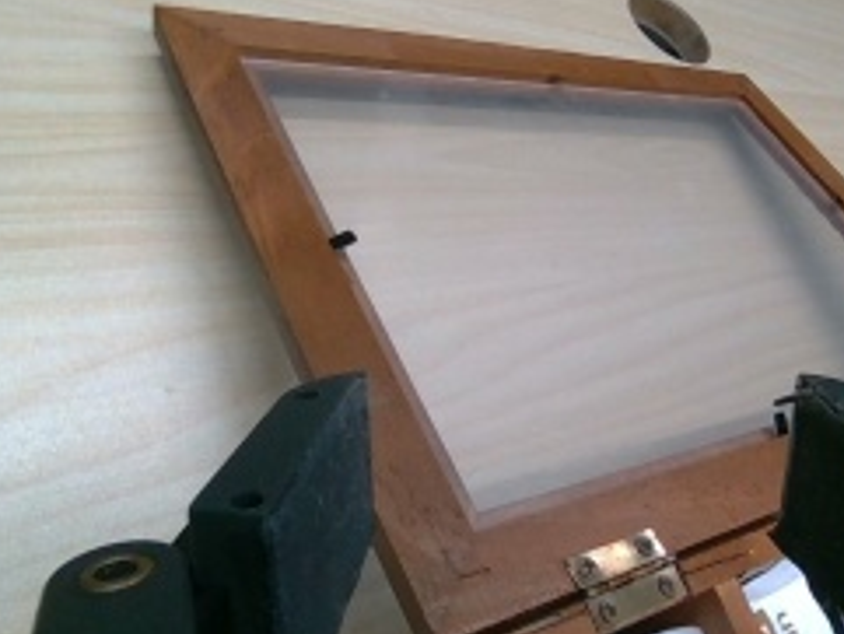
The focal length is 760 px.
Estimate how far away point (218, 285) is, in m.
0.196
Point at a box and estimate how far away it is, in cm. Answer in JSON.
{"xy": [565, 243], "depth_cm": 26.6}
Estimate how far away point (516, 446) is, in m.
0.216
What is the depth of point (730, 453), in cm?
18.7
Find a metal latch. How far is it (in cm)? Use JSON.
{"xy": [628, 576], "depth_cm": 15.2}
